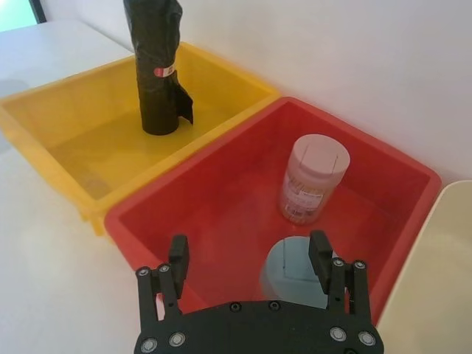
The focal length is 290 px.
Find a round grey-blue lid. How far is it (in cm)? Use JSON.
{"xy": [295, 269], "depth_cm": 17.4}
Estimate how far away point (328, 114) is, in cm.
31.9
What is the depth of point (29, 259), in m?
0.251
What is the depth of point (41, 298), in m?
0.233
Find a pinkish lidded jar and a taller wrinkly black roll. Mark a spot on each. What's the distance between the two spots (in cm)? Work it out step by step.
Pinkish lidded jar: pixel (313, 178), depth ≈ 24.2 cm
Taller wrinkly black roll: pixel (156, 66), depth ≈ 29.4 cm
Difference in the image plane ≈ 18.5 cm
Depth difference = 29.4 − 24.2 = 5.2 cm
Straight-line distance = √(difference in the image plane² + depth difference²) = √(18.5² + 5.2²) = 19.2 cm
